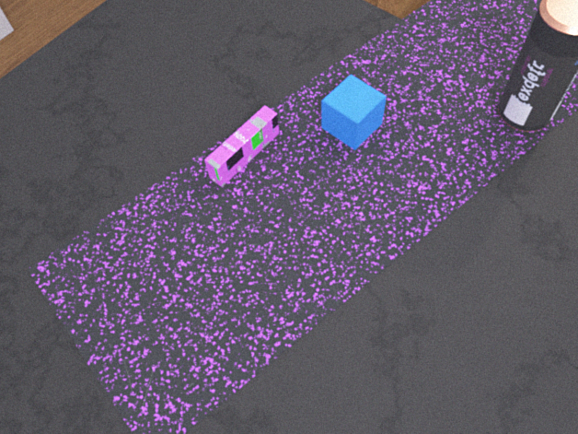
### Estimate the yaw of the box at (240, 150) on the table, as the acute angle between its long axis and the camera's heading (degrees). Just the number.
46

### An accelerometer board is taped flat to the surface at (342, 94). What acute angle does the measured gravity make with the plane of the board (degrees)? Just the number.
90

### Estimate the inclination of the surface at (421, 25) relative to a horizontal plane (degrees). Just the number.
0

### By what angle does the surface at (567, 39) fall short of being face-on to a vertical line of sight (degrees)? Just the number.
90

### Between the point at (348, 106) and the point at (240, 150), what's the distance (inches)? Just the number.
4.4

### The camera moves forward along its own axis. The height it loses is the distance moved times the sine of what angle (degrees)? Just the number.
61

